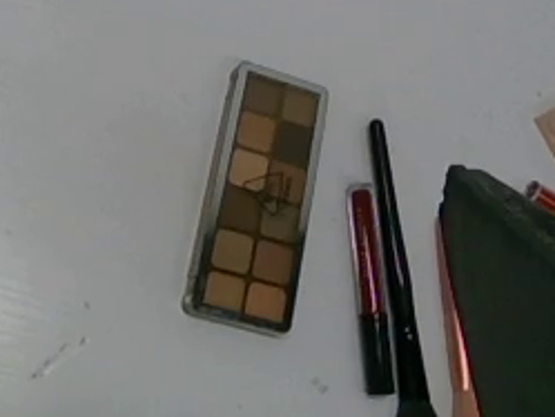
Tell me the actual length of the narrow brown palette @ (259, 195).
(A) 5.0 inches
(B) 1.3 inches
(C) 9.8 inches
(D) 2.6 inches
A
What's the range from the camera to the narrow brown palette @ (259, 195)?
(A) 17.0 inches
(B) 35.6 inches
A
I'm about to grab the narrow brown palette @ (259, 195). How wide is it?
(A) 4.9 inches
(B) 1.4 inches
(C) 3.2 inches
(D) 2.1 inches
D
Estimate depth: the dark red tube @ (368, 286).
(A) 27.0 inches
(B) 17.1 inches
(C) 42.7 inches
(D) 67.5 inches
B
